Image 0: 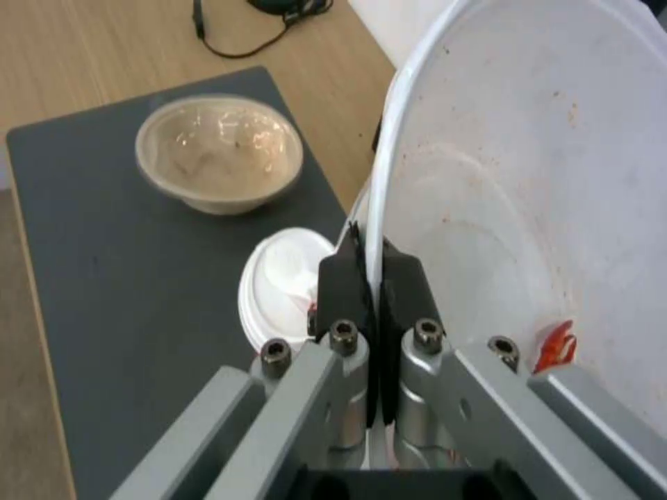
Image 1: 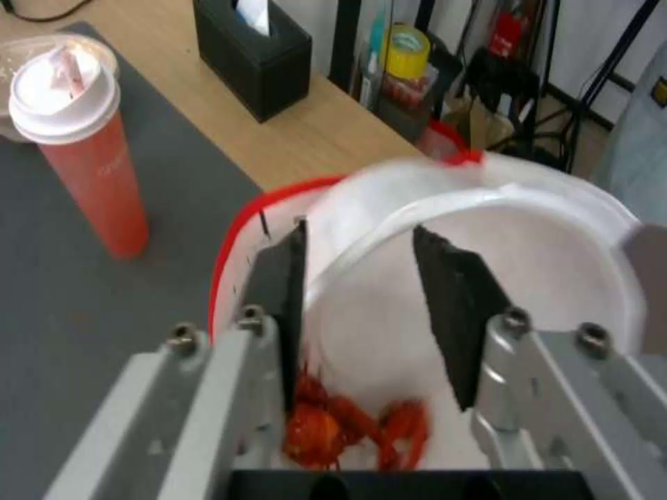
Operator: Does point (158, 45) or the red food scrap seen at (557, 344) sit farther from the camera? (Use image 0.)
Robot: Point (158, 45)
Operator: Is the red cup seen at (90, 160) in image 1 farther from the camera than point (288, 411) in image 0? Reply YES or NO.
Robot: YES
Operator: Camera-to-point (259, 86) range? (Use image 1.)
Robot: 58.3cm
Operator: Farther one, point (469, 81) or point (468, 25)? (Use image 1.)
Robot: Point (469, 81)
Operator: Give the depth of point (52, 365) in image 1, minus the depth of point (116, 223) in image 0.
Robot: -6.8cm
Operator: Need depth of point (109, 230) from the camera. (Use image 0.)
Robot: 45.5cm
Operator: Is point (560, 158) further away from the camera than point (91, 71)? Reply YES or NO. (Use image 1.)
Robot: YES
